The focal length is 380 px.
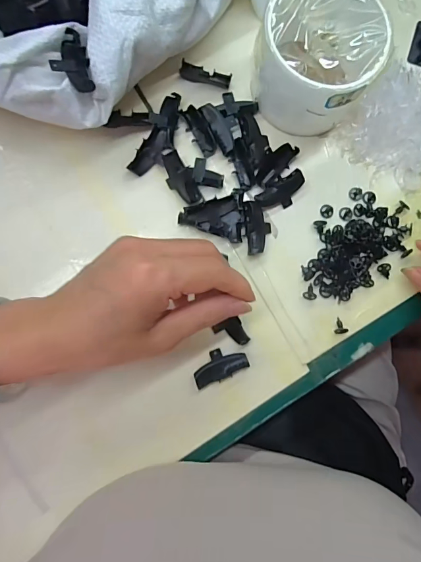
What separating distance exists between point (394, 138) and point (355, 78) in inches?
3.36

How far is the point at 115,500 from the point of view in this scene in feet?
0.85

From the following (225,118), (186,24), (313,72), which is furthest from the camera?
(225,118)

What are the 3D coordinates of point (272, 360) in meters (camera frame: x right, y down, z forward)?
(0.049, 0.060, 0.297)

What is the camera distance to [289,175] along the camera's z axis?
11.43 inches

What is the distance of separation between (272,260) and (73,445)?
0.656ft

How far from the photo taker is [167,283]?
0.20 metres

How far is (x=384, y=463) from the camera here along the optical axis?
35.7 cm

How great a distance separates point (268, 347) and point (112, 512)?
0.15 m

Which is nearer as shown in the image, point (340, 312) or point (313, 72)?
point (313, 72)

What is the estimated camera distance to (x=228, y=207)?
0.30m

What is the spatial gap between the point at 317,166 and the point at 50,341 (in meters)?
0.23

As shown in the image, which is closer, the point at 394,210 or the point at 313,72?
the point at 313,72

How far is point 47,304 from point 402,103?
303 millimetres

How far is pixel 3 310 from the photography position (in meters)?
0.22

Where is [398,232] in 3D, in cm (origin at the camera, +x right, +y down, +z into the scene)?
(15.4, -4.0, 29.8)

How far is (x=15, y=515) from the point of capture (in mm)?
289

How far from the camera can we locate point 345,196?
0.983ft

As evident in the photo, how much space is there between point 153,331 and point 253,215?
0.407ft

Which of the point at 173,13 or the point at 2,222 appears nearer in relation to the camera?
the point at 173,13

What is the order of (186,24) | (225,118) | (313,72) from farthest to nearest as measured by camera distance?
(225,118) > (186,24) > (313,72)

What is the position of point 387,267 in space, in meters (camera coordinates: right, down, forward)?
(0.142, -0.011, 0.294)

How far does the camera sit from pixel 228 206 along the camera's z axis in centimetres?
29.6
